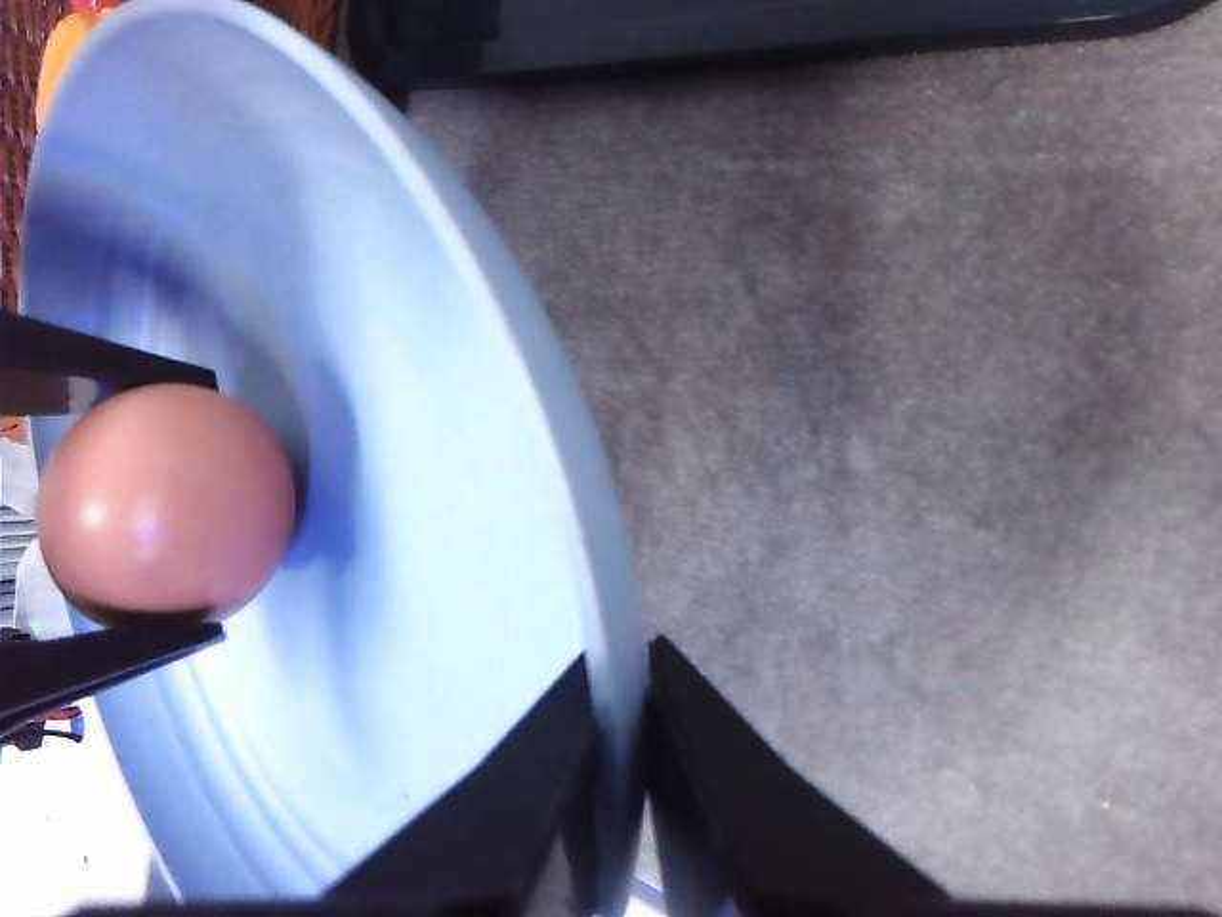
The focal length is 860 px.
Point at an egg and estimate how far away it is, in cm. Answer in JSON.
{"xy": [167, 501], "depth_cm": 15.9}
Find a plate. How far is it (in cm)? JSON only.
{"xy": [239, 214], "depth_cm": 17.1}
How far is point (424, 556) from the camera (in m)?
0.159
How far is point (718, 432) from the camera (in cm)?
22.1
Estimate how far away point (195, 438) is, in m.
0.167
